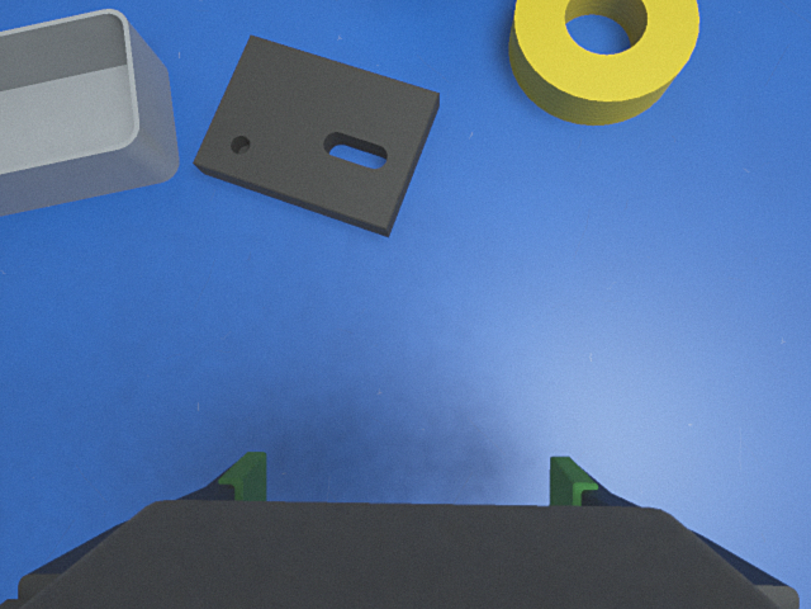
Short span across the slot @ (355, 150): 10 millimeters
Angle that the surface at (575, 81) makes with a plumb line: 90°
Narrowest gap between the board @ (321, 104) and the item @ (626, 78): 35 millimeters
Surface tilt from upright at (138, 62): 1°
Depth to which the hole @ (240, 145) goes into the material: 9 millimeters
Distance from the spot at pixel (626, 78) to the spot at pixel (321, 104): 120 millimeters
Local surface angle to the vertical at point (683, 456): 90°
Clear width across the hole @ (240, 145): 8 millimeters
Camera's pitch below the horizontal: 80°
